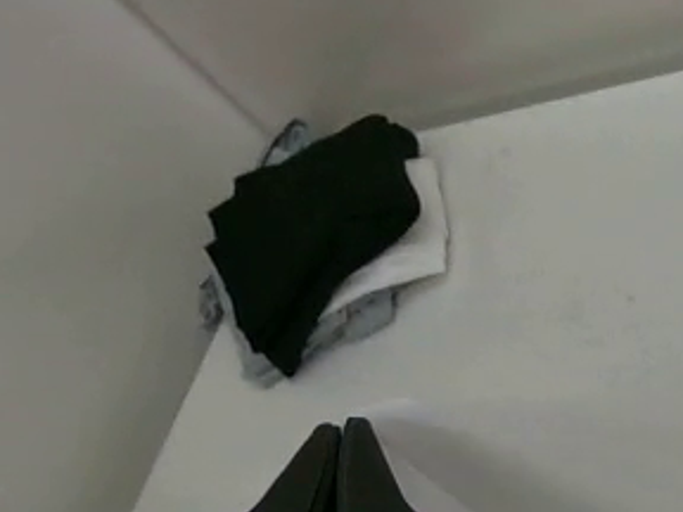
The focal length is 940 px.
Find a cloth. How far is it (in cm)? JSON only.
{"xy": [420, 254], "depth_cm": 73.4}
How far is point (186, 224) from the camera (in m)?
1.012
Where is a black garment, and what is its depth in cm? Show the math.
Position in the image: (309, 219)
Edge pixels: (235, 313), (387, 122)
Apparent span = √((387 − 235)² + (313 − 122)²) = 244 px
Actual span ≈ 21.1 cm
Distance = focal length × actual span ÷ apparent span = 940 × 21.1 ÷ 244 = 81.3 cm
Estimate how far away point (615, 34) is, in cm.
73.5
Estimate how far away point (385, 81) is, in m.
0.912
